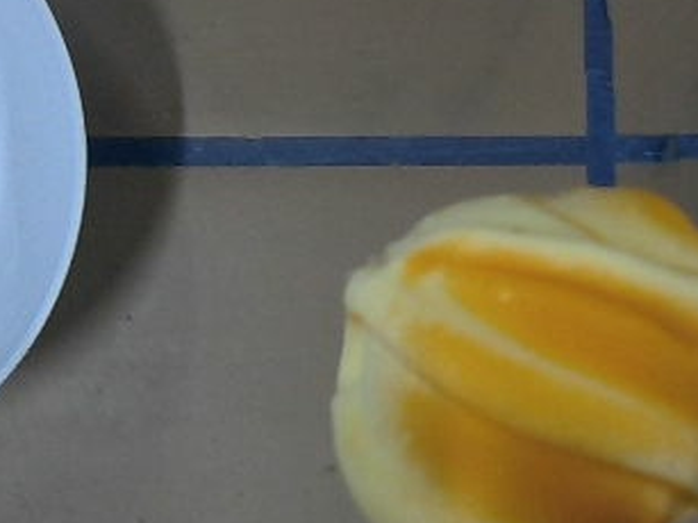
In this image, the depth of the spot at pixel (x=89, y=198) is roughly 364 mm.
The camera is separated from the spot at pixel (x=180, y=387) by 370 mm.
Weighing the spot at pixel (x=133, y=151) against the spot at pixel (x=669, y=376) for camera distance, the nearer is the spot at pixel (x=669, y=376).
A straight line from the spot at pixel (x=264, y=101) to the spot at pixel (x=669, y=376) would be 243 mm long.
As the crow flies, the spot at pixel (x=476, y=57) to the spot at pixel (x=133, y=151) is 120 mm.
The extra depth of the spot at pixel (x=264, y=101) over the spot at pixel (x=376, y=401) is 210 mm.
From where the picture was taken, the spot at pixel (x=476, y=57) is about 350 mm away.
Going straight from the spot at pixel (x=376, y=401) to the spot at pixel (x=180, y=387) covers 234 mm.
